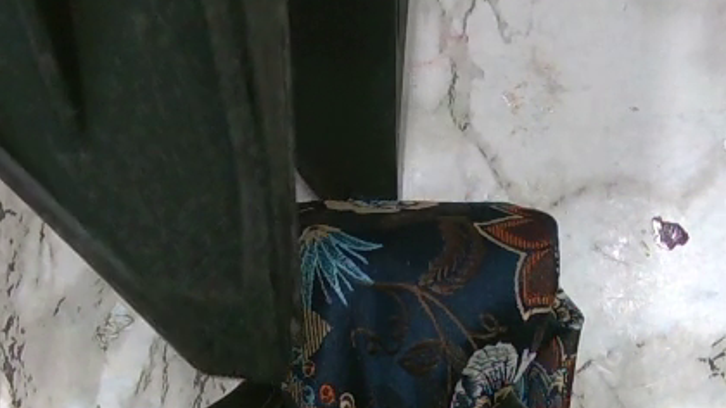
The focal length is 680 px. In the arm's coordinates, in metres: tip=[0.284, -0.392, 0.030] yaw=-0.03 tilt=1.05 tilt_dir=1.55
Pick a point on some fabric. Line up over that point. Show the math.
Fabric: pixel (436, 308)
Going straight down, the gripper lands at: (387, 371)
Gap right in the picture ≈ 0.011 m
Gap up in the picture ≈ 0.006 m
Picture right, in the arm's axes = (cos(yaw), sin(yaw)) = (cos(-0.03), sin(-0.03)) = (1.000, -0.030)
Picture up, in the arm's axes = (-sin(yaw), cos(yaw)) = (0.030, 1.000)
Move = gap right * picture right + gap up * picture up = 0.011 * (1.000, -0.030) + 0.006 * (0.030, 1.000) = (0.011, 0.006) m
New position = tip + move = (0.284, -0.392) + (0.011, 0.006) = (0.295, -0.386) m
Length of the move = sqrt(0.011^2 + 0.006^2) = 0.013 m
Lined up already (within 0.02 m)? 0.013 < 0.02, so yes
